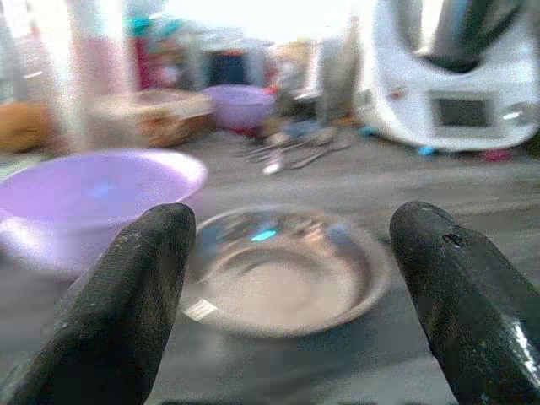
the surface at [207, 136] distance from viewpoint	580mm.
point-to-point distance the surface at [430, 191]–the steel bowl at [282, 270]	254mm.
distance from camera to the steel bowl at [282, 270]	265mm.
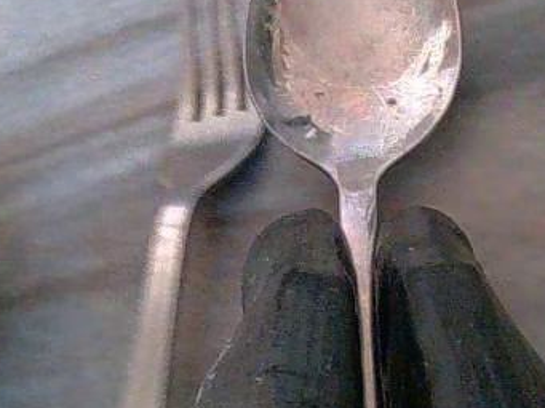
the steel spoon at [357, 36] distance from viewpoint	122mm.
point-to-point distance the steel spoon at [357, 36]–the surface at [349, 23]	3mm.
distance from camera to the surface at [192, 63]	152mm.
